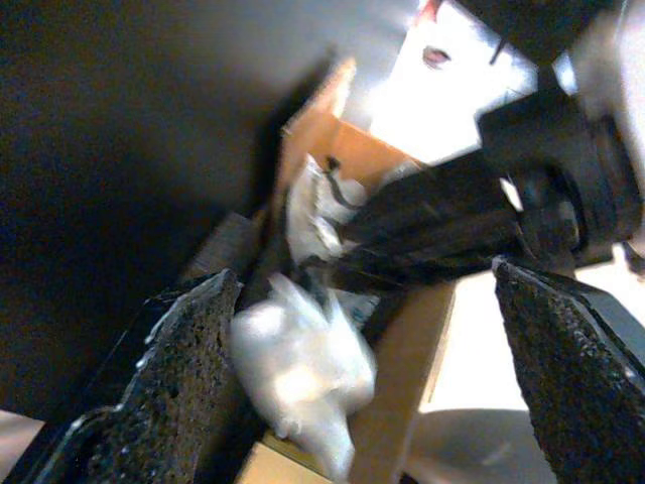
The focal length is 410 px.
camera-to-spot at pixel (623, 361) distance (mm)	63
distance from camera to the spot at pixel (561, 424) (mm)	76
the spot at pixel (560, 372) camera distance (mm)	76
